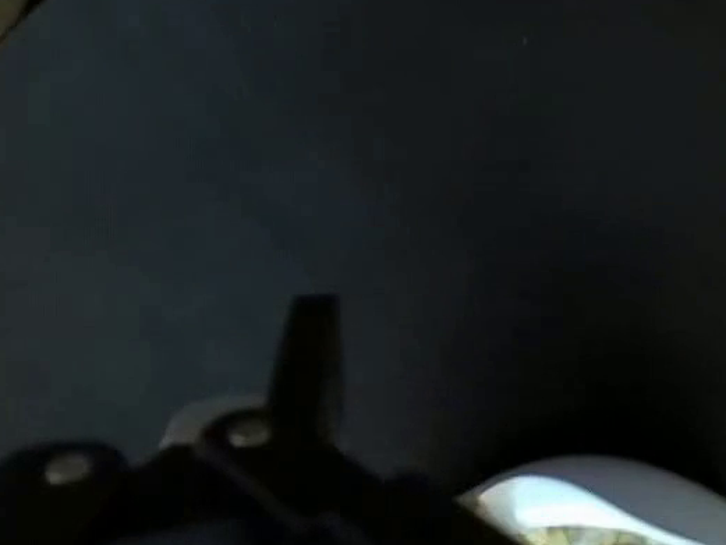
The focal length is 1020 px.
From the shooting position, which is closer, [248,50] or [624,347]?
[248,50]

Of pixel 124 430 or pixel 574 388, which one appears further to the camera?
pixel 124 430

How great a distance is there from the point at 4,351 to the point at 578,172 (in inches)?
12.23

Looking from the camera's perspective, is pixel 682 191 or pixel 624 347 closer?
pixel 682 191

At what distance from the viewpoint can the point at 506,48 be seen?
45.5 centimetres

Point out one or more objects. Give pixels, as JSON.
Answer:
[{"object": "bowl", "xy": [666, 487]}]

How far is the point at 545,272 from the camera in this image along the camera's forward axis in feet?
1.625

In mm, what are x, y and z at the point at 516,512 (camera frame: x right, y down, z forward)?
(57, 88, 376)

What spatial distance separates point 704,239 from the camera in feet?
1.570

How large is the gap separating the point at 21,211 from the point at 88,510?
1.443 ft

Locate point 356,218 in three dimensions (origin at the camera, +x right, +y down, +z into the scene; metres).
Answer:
(-0.003, -0.027, 0.496)

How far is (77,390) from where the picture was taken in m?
0.555

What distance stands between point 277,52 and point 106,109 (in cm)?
8.8

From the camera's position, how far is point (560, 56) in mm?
453

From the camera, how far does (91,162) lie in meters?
0.502

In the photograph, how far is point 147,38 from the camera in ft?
1.555

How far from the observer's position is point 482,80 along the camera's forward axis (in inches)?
18.19

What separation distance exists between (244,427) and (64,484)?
0.020m
